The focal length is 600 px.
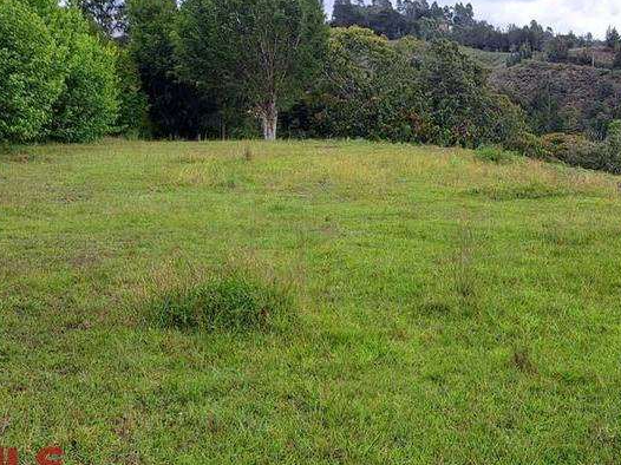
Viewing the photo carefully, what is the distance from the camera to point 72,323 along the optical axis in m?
4.64

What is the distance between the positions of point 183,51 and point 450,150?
13.6m

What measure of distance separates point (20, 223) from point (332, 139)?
19239mm

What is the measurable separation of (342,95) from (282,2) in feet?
20.9

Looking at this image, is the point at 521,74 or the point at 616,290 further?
the point at 521,74

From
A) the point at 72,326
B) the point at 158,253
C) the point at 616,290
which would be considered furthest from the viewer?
the point at 158,253

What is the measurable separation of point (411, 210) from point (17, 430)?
7.17 metres

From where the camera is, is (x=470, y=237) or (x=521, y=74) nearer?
(x=470, y=237)

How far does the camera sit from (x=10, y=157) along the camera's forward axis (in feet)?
52.0

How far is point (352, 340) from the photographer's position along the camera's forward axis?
4.34 meters

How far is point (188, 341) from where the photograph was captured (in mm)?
4341

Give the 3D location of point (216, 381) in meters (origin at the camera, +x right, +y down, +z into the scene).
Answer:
(-0.58, 0.92, 3.75)

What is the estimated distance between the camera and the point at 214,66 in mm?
26834

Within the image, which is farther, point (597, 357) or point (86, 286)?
point (86, 286)

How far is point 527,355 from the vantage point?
13.1ft

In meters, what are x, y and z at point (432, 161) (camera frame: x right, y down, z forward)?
(3.20, -1.87, 15.59)

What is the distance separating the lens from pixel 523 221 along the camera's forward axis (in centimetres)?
847

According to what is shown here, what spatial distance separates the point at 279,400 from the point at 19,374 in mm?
1645

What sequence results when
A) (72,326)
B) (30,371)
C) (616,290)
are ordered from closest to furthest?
(30,371) → (72,326) → (616,290)

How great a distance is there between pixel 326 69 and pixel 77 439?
29.1 m

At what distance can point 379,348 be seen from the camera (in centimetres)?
421

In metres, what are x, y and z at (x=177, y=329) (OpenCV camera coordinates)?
(-0.99, 0.73, 4.54)

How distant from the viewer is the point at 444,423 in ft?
10.7
